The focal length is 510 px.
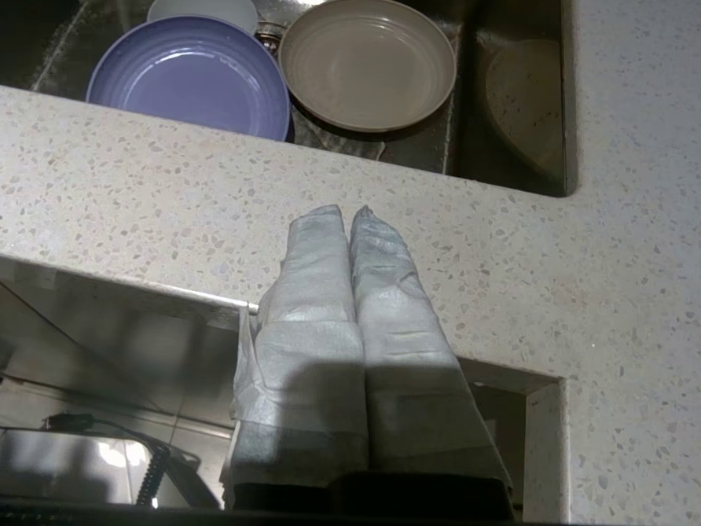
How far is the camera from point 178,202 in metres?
0.252

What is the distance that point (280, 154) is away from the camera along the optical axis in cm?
27.3

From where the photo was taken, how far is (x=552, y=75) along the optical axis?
1.167ft

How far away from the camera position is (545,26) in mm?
393

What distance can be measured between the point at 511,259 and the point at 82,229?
21.5cm

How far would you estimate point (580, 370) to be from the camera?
24.6 cm

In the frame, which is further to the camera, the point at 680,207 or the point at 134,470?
the point at 134,470

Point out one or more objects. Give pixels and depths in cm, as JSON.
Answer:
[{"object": "lavender plate", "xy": [190, 75], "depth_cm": 49.6}]

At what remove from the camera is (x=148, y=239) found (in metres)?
0.242

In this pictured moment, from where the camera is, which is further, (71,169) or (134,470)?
(134,470)

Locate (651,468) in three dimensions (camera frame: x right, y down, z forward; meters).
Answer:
(0.128, 0.088, 0.231)

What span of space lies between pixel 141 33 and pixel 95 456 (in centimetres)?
59.6

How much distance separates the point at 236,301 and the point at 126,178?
3.54 inches

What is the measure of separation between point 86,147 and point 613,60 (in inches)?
12.73

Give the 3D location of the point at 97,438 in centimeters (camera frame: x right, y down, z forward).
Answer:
(-38.2, 26.5, 73.1)

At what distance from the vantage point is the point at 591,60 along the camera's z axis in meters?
0.335

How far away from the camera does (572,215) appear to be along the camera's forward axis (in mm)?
282

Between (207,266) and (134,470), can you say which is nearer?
(207,266)
